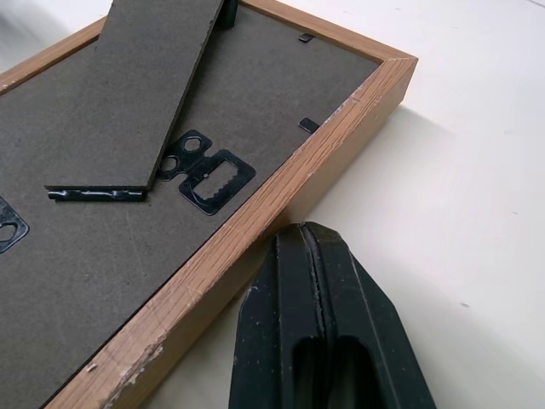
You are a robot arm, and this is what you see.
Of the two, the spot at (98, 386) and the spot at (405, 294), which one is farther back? the spot at (405, 294)
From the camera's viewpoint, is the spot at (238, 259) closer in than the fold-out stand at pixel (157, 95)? yes
